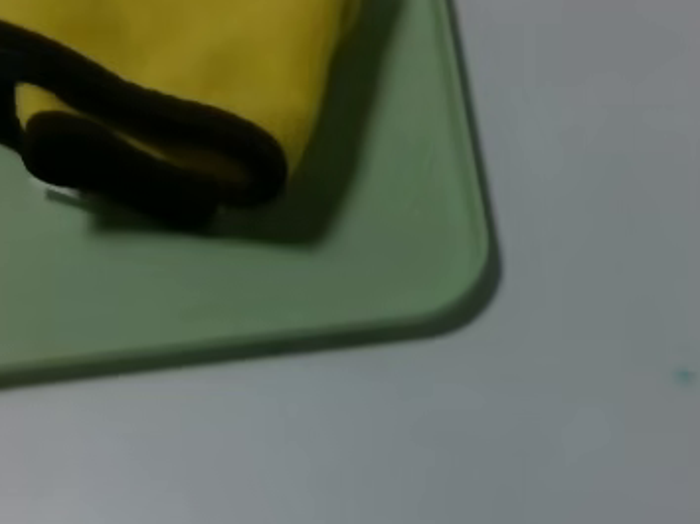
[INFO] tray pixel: (398,269)
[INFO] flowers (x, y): not in the image
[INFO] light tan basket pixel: not found
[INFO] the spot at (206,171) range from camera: 45.2 cm
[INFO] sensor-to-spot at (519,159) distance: 48.8 cm
